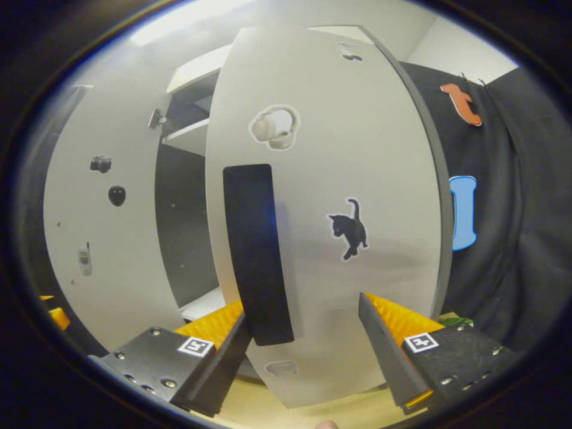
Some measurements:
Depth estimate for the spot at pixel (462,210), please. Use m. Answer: 0.415 m
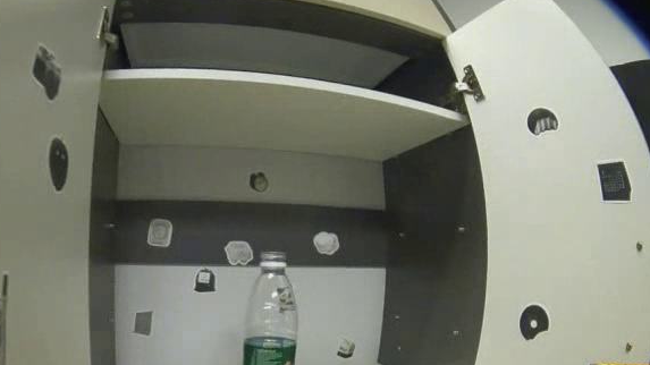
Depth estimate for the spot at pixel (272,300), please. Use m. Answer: 0.382 m
